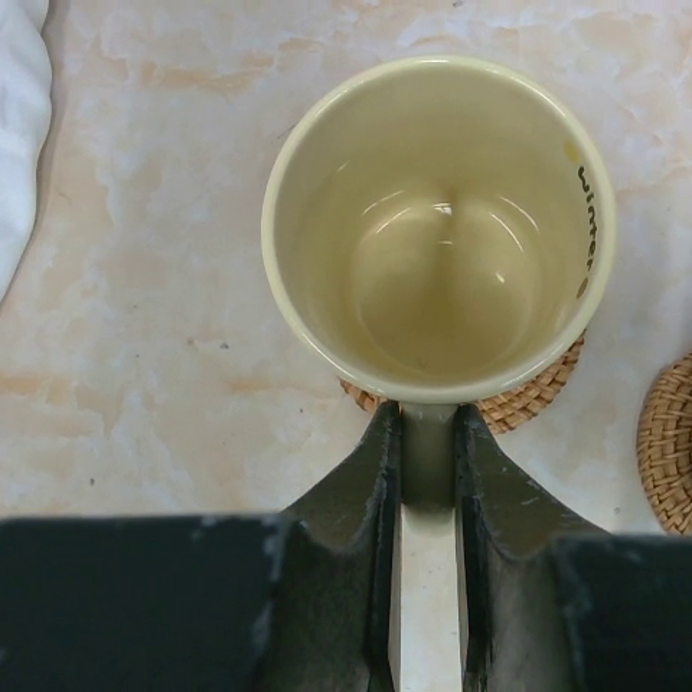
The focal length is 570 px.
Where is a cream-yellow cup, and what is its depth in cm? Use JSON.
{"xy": [440, 222], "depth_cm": 16.2}
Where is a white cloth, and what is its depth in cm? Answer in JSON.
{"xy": [5, 54], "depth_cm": 22.0}
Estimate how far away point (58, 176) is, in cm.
23.6
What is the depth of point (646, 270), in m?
0.22
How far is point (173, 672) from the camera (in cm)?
2.9
